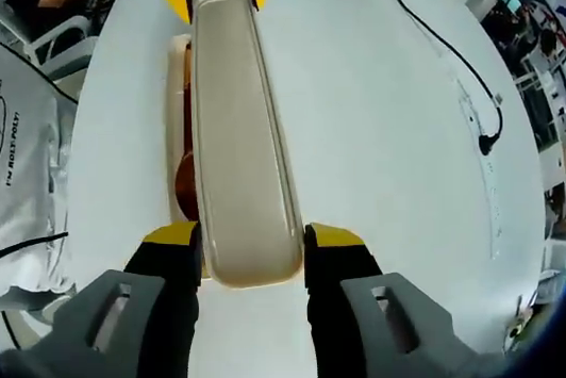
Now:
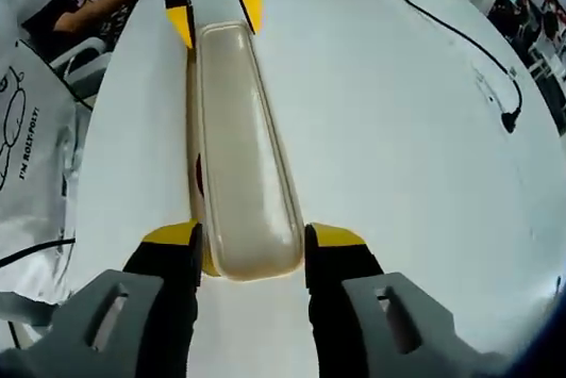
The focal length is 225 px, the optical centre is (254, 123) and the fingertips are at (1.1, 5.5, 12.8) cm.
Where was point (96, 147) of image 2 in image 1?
[83, 148]
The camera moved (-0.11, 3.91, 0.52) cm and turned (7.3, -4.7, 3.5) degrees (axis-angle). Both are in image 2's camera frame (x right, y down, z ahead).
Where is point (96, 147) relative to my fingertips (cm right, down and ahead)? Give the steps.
Match in image 1: (83, 148)
Lens distortion: too large to triangulate
Estimated depth ≈ 18.8 cm
Right of the camera ≈ -16.3 cm
Down from the camera ≈ 2.4 cm
From the fingertips = (right, down, depth) - fingertips = (-16.3, 2.4, 18.8) - (1.1, 5.5, 12.8) = (-17.4, -3.1, 6.0) cm
Would closing now pinch that exact spot? no
